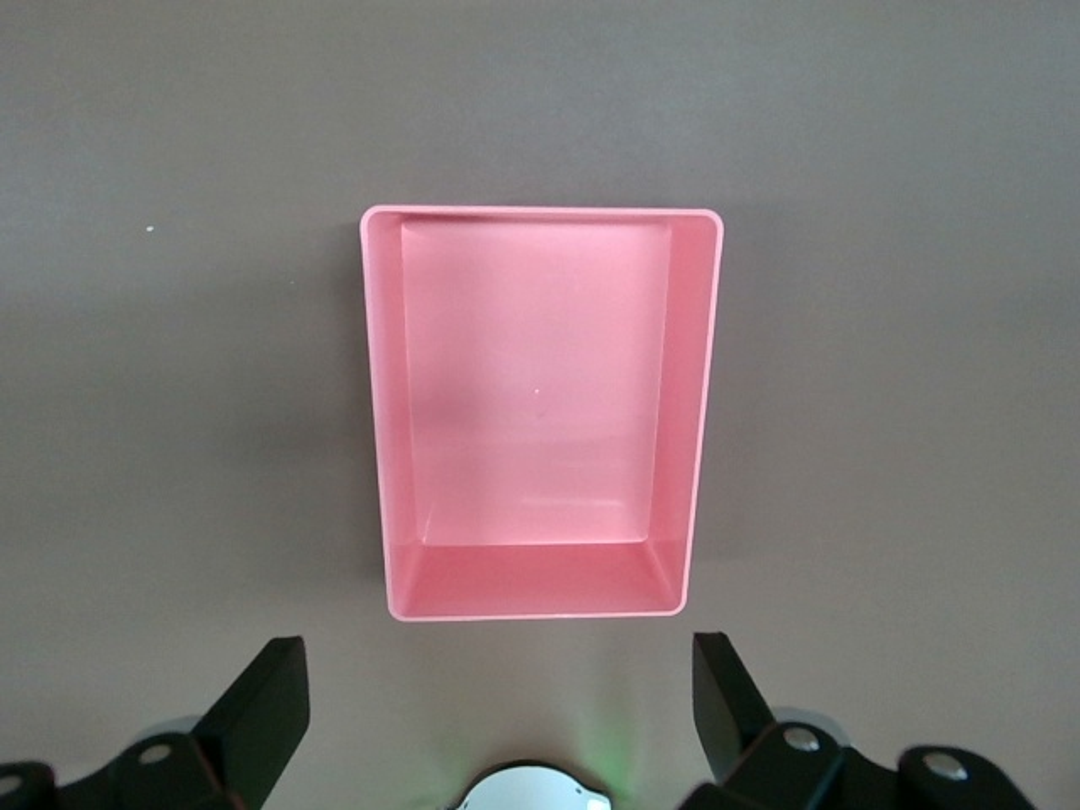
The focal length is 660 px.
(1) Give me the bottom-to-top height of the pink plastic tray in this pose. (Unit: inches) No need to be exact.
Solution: It stands 3 inches high.
